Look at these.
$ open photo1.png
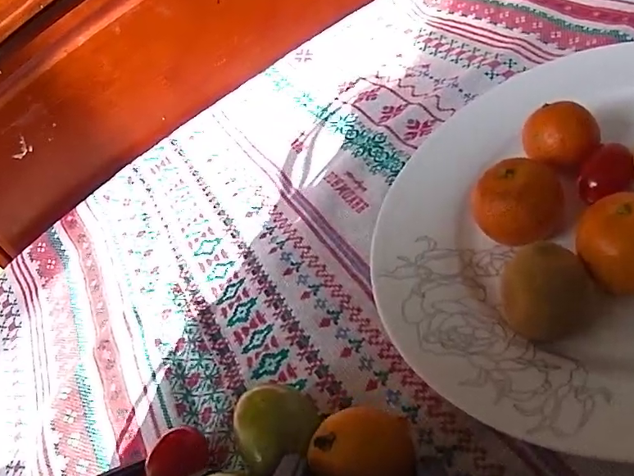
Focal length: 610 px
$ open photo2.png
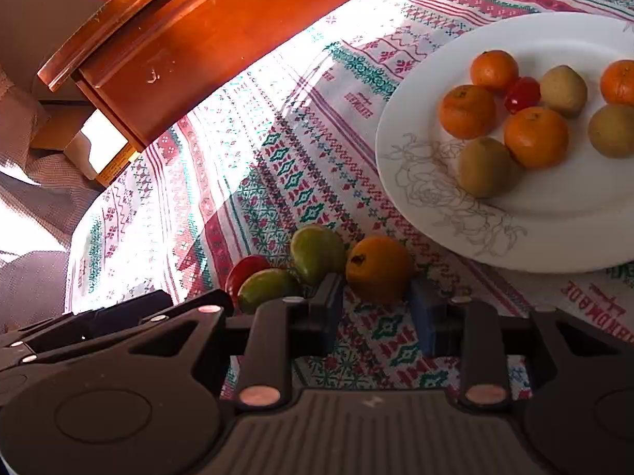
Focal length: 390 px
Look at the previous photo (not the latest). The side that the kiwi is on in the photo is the right.
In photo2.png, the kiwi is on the right.
